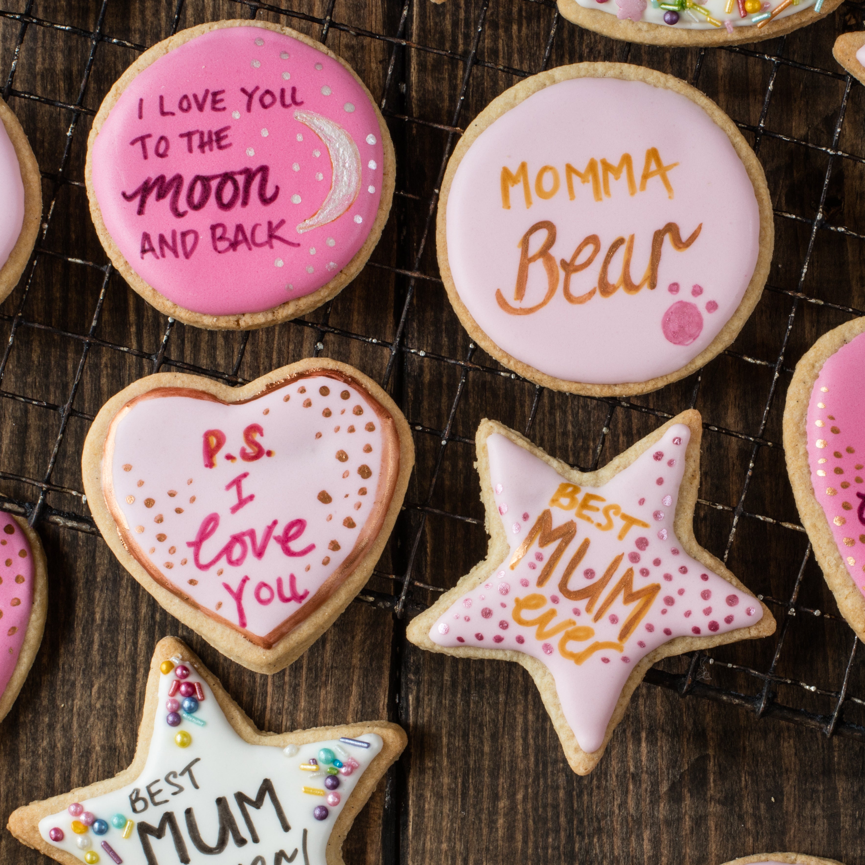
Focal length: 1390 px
What gripper opening do I need for the round pink cookie at (604,230), in centimeters? Format: JSON
Answer:
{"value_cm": 7.5}
How far from the camera would you say the round pink cookie at (604,230) is, in centimeters? Format: JSON
Answer:
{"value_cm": 32.1}
open gripper how much for the iced sugar cookie at (592,577), in centimeters? Format: JSON
Answer:
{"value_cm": 7.0}
Check whether the width of the heart-shaped cookie at (252,499) is under 3 cm. Format: JSON
Answer:
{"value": false}
Checking: how far is the iced sugar cookie at (592,577) from my camera right now, in centimeters? Format: JSON
Answer:
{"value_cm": 31.9}
Estimate the true distance between the iced sugar cookie at (592,577) and the round pink cookie at (604,230). (Unit: centimeters) Format: JSON
Answer:
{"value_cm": 8.0}
